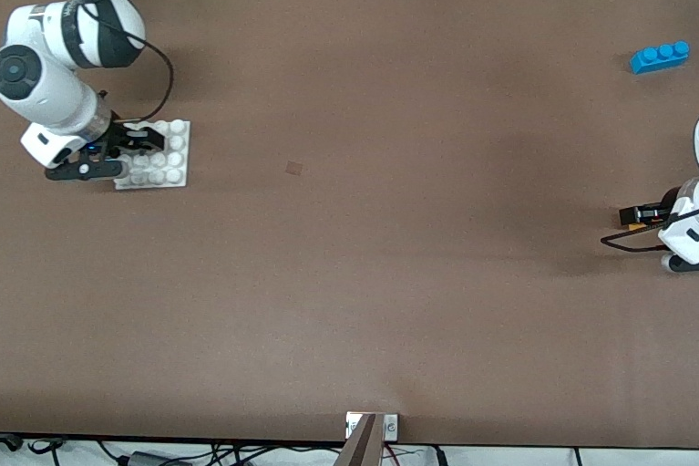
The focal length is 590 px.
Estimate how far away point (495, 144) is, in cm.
112.7
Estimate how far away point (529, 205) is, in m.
1.09
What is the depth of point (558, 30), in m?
1.21
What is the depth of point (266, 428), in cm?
96.6
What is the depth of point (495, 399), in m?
0.98
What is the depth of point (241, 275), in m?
1.05
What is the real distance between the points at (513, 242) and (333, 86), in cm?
45.3
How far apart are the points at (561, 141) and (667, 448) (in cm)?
53.9
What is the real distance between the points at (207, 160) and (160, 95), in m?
0.17
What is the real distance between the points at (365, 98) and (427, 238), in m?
0.30
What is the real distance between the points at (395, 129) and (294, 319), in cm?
39.3
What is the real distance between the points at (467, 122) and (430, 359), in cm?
44.0
